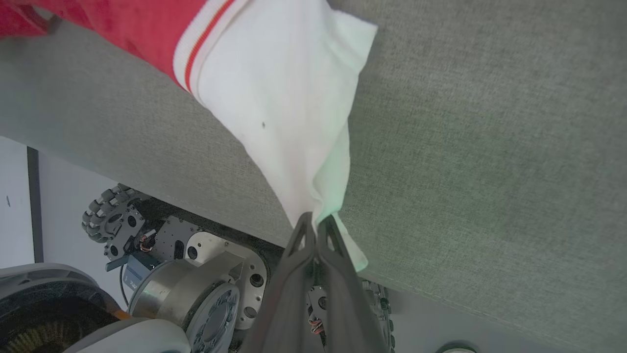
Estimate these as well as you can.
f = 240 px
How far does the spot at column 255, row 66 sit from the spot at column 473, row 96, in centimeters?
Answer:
Best guess: 9.7 centimeters.
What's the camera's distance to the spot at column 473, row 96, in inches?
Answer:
Depth: 4.2 inches.
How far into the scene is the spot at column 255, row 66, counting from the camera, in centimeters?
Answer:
It's 10.6 centimeters away.
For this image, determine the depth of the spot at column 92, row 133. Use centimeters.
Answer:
Close to 21.2 centimeters.
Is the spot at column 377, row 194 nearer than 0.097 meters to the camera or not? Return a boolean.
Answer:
false
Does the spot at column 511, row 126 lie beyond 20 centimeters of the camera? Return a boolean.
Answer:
false
